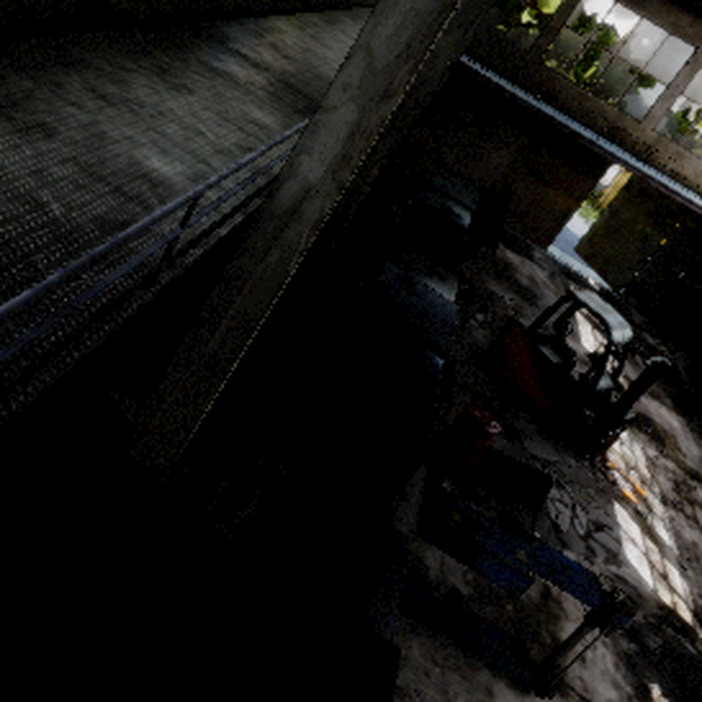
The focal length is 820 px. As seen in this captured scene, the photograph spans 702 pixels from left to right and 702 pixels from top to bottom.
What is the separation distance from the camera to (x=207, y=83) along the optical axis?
830cm

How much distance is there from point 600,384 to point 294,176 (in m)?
11.9

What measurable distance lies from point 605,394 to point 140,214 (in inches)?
530

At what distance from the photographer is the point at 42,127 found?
5322mm

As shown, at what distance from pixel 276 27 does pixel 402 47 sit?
27.5 feet

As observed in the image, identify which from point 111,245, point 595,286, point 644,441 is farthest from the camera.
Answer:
point 595,286

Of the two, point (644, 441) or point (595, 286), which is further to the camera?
point (595, 286)

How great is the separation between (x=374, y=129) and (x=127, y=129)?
6.29 ft

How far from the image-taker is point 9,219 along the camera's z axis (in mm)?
4199

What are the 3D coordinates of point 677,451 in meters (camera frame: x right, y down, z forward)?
(7.11, 2.07, 19.84)

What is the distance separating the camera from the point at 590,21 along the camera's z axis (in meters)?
49.2

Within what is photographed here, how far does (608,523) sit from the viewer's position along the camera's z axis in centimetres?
1503

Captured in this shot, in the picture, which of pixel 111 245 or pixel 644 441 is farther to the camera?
pixel 644 441

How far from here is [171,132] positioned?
6.58 meters

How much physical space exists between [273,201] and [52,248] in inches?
88.2

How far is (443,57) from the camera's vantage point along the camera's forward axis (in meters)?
14.0

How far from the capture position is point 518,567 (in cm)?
901

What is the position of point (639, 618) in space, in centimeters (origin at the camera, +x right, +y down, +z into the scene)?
(407, 379, 1313)

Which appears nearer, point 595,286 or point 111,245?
point 111,245

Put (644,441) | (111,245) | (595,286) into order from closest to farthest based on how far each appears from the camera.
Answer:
(111,245), (644,441), (595,286)

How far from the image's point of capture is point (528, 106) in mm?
24525

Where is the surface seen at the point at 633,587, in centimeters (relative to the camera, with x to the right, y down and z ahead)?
(421, 352, 1377)

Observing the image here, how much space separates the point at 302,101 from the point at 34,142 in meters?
5.28
